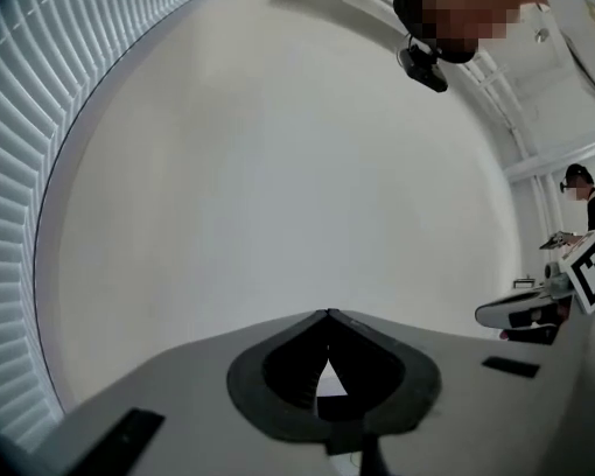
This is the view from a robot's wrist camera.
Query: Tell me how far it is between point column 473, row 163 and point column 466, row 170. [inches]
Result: Close to 8.0 inches.
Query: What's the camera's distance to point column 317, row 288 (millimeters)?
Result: The depth is 474 millimeters.
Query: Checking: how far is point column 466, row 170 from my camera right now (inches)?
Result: Approximately 30.2 inches.
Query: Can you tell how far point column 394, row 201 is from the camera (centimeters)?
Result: It's 57.5 centimeters away.
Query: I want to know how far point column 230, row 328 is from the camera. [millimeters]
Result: Estimated at 412 millimeters.
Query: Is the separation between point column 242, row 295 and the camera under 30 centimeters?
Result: no
